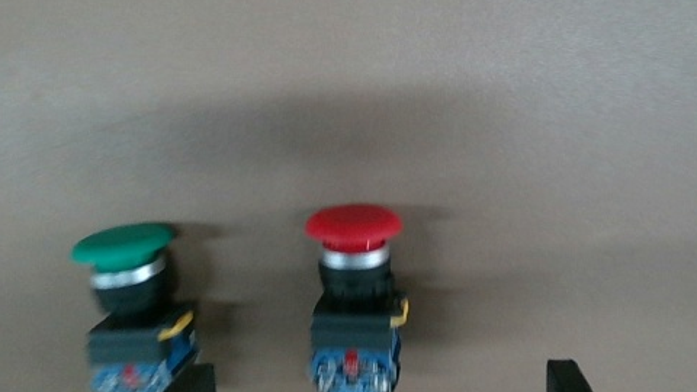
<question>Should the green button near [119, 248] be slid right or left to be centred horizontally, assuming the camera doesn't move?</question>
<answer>Right</answer>
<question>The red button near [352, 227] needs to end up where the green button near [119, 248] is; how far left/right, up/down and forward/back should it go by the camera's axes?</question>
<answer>Left: 3.7 inches, down: 0.4 inches, forward: 0.1 inches</answer>
